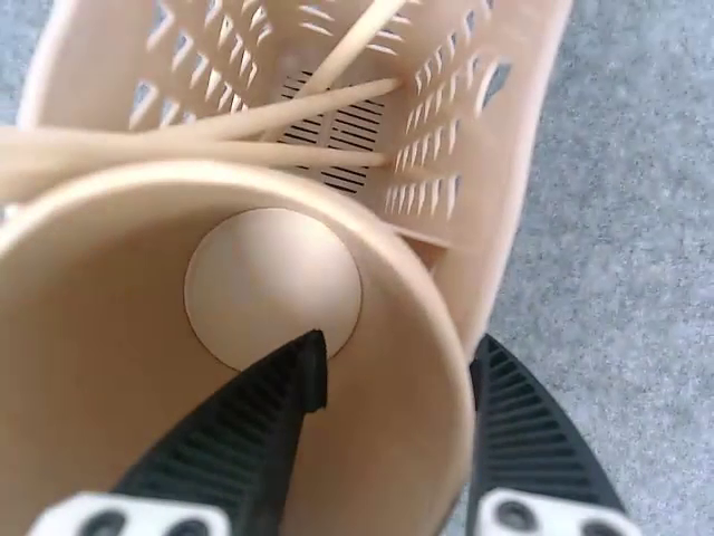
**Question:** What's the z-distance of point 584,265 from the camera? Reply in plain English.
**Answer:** Roughly 24 centimetres from the viewpoint.

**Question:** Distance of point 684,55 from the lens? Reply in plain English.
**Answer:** Looks like 22 centimetres.

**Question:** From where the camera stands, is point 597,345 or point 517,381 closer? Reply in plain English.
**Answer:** Point 517,381 is closest.

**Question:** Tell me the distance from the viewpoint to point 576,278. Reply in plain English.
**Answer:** The depth is 24 centimetres.

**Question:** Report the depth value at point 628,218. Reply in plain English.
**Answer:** Point 628,218 sits about 23 centimetres away.

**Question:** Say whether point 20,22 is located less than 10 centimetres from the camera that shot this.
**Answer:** No

